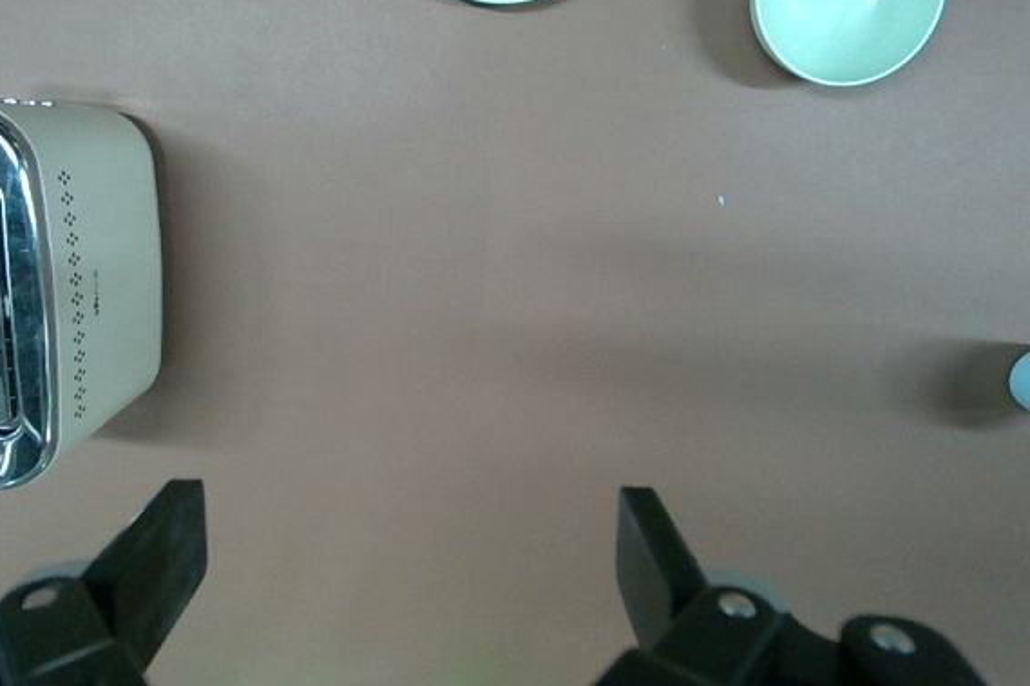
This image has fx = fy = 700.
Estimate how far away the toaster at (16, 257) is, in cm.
45.3
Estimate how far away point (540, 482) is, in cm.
63.0
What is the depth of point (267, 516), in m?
0.643
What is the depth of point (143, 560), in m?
0.122
